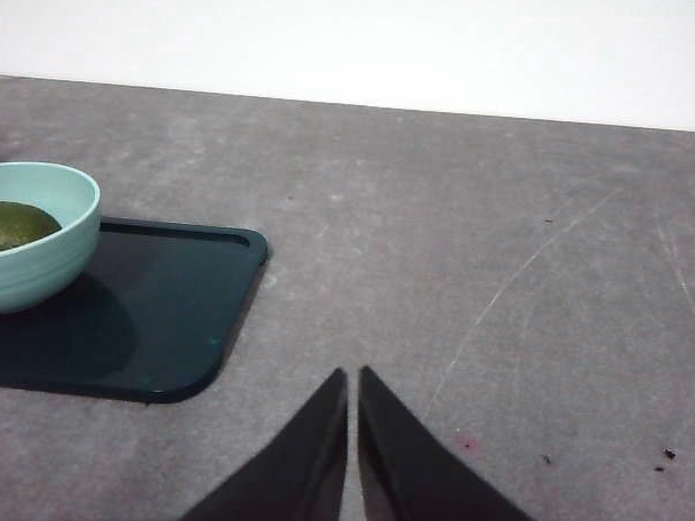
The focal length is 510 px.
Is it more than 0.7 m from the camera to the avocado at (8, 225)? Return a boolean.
false

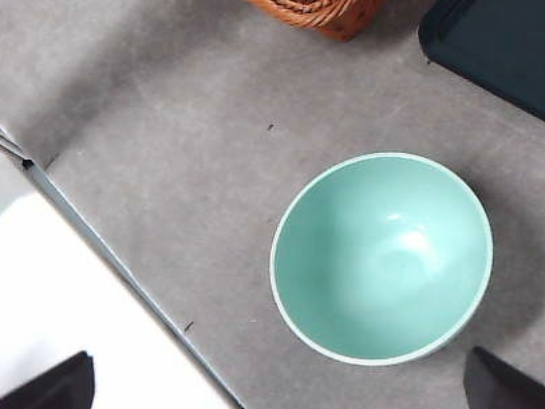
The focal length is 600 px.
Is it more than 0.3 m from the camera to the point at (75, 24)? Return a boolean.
true

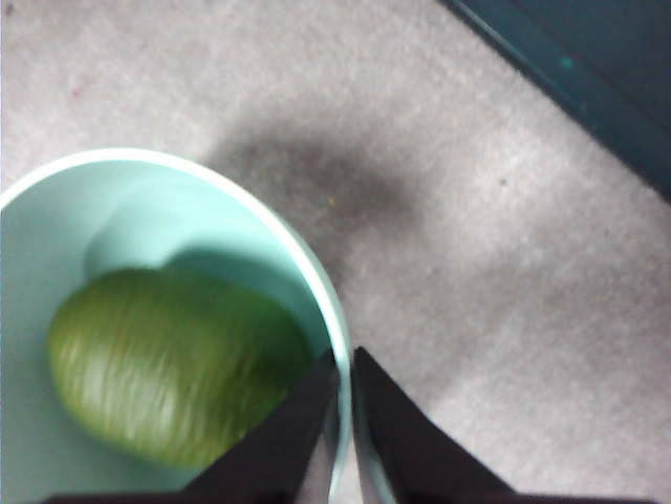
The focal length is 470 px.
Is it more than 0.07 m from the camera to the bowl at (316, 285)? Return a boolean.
true

